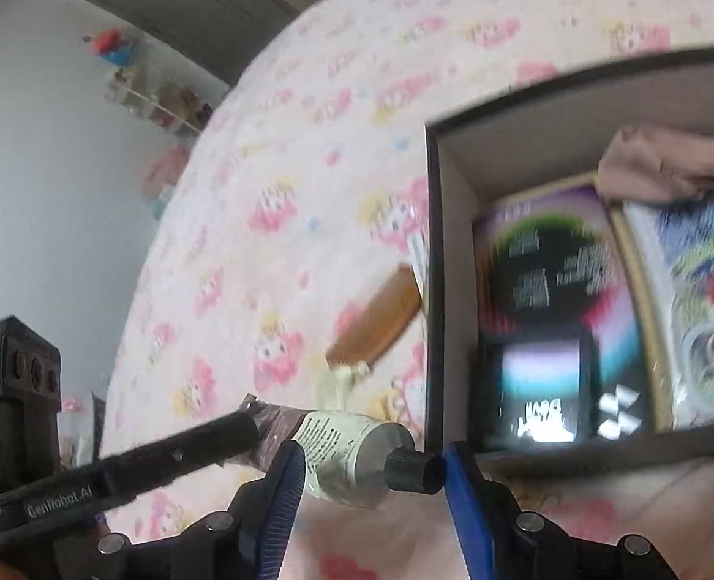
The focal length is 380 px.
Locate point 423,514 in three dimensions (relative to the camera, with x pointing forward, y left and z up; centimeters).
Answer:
(18.0, -3.6, -12.3)

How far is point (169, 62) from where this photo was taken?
1.89 meters

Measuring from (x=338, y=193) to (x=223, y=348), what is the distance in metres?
0.20

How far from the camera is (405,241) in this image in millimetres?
278

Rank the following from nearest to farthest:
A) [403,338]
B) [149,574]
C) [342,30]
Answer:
[149,574] < [403,338] < [342,30]

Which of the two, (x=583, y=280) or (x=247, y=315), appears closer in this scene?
(x=583, y=280)

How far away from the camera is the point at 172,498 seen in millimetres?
353

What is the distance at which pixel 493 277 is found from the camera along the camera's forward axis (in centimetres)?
19.3

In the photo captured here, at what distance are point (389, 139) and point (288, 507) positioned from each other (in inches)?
13.31

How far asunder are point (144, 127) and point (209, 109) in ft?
1.44

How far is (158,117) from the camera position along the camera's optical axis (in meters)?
1.89

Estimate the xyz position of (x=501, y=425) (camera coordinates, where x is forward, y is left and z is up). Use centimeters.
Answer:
(14.9, -6.3, -5.8)

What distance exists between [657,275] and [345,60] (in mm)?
557

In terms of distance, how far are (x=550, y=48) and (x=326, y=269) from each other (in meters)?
0.30

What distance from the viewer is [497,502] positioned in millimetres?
78

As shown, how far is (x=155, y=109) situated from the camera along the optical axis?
1.88 metres

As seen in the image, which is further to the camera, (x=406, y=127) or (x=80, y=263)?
(x=80, y=263)

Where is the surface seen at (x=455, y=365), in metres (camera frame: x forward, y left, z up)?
(0.160, -0.044, -0.033)

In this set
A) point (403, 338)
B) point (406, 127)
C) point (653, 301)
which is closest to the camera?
point (653, 301)

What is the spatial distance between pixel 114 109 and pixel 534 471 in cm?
246.0

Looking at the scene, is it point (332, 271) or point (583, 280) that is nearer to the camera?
point (583, 280)

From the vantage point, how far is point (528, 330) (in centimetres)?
16.5

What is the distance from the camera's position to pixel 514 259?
0.19 metres
